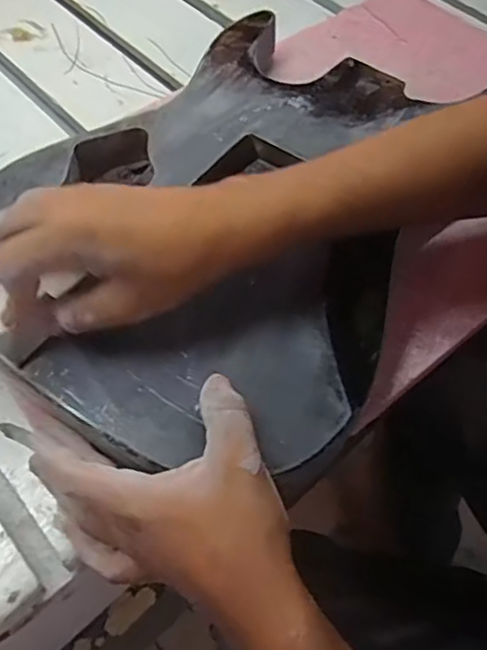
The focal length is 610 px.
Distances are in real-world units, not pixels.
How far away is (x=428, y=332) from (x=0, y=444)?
0.289 m

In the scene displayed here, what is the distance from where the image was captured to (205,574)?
29.3cm

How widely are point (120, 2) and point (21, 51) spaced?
0.121 metres

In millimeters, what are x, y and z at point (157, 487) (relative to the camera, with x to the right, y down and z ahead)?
(-42, 80, 309)

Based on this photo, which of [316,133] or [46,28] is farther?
[46,28]

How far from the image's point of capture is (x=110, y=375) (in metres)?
0.354

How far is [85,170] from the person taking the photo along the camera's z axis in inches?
18.33

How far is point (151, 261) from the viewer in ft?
1.069

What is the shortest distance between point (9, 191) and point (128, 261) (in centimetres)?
15.8

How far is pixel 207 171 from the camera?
441 mm

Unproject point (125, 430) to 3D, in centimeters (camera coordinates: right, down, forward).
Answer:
(-6.4, 5.7, 33.9)

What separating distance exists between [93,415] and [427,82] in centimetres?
43.4

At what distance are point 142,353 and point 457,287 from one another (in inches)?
9.07

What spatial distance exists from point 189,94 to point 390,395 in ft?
0.917

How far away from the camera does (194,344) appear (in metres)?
0.362

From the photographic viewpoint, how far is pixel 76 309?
334 mm

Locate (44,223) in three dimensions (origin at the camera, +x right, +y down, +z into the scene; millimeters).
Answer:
(-106, -55, 324)

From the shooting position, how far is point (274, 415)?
0.343m

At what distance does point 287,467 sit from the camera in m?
0.326
